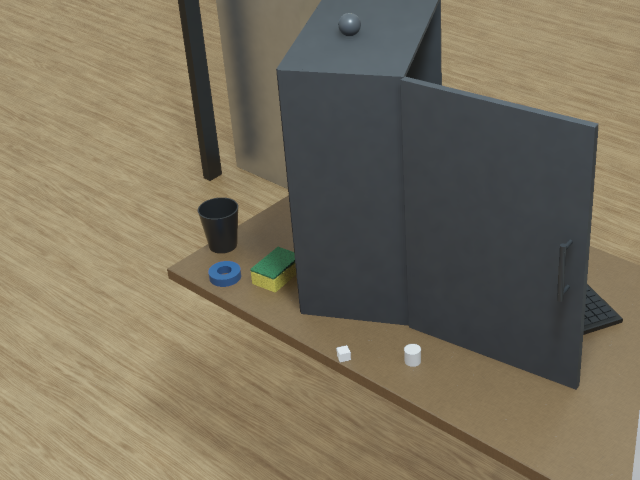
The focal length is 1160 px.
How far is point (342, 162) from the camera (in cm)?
216.2
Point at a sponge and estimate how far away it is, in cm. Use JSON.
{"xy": [274, 269], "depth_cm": 246.5}
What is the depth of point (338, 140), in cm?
213.8
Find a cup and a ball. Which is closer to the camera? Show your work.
Cup: pixel (220, 223), depth ~ 254.3 cm
Ball: pixel (349, 24), depth ~ 216.0 cm
Compare the depths: 216.0 < 254.3
Closer to the camera: ball
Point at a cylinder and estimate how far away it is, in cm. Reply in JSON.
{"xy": [412, 355], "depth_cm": 221.9}
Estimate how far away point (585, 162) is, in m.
1.881
